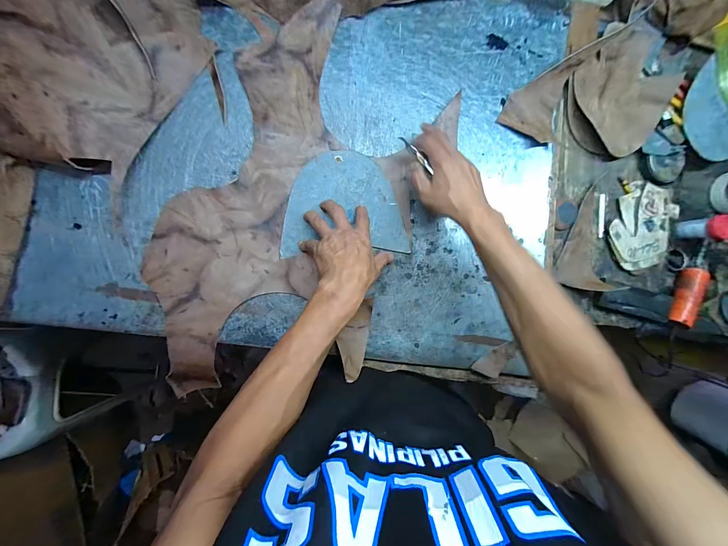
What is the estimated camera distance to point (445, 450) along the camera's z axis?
28.6 centimetres

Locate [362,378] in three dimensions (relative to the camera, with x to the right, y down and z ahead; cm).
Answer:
(-0.2, 14.1, 41.6)

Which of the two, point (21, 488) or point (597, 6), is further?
point (21, 488)

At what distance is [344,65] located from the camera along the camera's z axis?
0.48 m

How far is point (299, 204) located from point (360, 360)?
0.808 ft

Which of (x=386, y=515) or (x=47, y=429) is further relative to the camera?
(x=47, y=429)

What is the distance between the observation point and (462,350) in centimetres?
49.4

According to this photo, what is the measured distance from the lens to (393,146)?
49.7cm

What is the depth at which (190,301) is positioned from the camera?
0.44 meters

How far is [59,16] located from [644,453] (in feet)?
2.44

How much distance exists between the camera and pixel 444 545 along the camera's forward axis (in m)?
0.20

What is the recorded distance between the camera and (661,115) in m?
0.56

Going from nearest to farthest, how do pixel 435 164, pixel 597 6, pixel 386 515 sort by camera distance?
pixel 386 515 < pixel 435 164 < pixel 597 6

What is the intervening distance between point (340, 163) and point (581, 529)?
0.47 meters

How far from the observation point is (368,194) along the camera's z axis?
48.3 cm

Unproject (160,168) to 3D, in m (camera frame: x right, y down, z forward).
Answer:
(-0.287, -0.147, 0.439)

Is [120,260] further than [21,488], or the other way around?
[21,488]

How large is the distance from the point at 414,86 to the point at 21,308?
0.64 m

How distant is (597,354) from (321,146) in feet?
1.44

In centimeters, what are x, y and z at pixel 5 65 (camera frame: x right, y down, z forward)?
(-41.9, -24.3, 36.5)

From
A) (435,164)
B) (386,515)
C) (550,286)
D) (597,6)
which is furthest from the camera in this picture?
(597,6)

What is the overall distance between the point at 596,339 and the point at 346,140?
414 millimetres

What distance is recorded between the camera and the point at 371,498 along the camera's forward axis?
23.0cm
